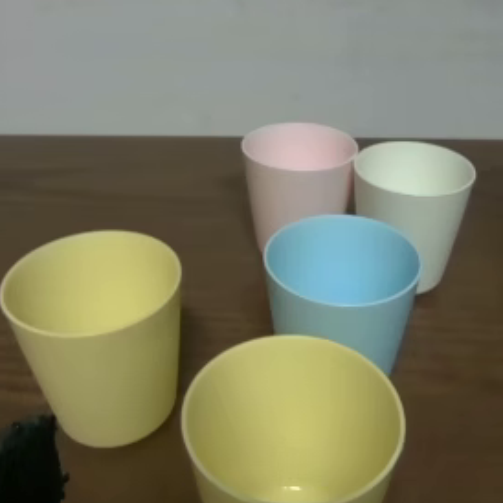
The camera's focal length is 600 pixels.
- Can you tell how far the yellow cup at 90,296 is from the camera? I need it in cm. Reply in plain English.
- Along the camera's viewing axis, the yellow cup at 90,296 is 29.3 cm out.
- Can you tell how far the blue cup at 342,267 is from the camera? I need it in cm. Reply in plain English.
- Along the camera's viewing axis, the blue cup at 342,267 is 32.3 cm out.
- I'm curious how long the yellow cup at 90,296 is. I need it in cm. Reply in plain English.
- Measured end to end, the yellow cup at 90,296 is approximately 9.9 cm.
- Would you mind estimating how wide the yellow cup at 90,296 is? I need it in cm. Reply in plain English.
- The yellow cup at 90,296 is roughly 6.6 cm across.
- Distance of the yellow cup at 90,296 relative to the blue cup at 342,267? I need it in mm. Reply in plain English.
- The estimated distance from the yellow cup at 90,296 to the blue cup at 342,267 is 128 mm.
